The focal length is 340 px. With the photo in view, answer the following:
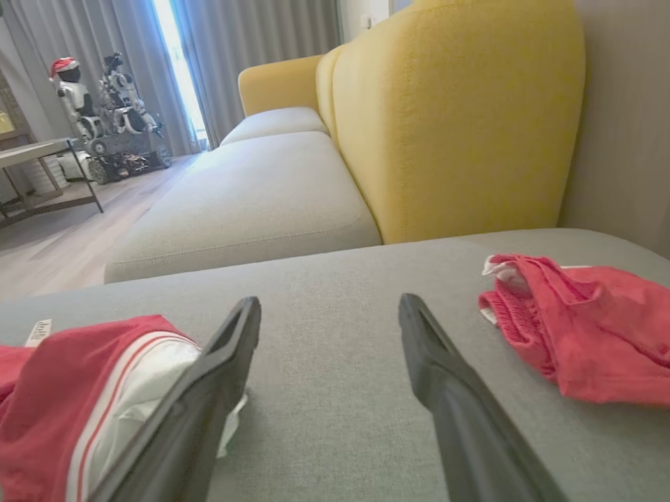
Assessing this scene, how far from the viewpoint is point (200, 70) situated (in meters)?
3.413

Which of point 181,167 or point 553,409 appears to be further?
point 181,167

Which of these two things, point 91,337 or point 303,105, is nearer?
point 91,337

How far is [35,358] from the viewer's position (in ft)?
0.680

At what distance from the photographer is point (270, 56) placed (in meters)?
3.431

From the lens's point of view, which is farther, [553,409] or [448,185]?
[448,185]

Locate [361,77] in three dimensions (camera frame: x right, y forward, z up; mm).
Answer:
(58, 774, 376)

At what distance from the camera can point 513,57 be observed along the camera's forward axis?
50.5cm

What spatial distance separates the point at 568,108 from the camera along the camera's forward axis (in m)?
0.541

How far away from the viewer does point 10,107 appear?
2.725 meters

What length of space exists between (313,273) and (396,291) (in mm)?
110

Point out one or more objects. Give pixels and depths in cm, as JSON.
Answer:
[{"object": "yellow backrest", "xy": [457, 118], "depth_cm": 53.4}]

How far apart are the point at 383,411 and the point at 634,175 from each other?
1.678ft

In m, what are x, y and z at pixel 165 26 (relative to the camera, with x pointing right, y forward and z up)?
(-1.567, 3.217, 2.068)

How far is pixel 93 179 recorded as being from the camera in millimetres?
3069

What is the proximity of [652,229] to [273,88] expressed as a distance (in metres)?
2.734

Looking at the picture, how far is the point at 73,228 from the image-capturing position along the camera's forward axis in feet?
6.483

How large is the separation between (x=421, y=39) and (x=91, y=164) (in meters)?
3.442
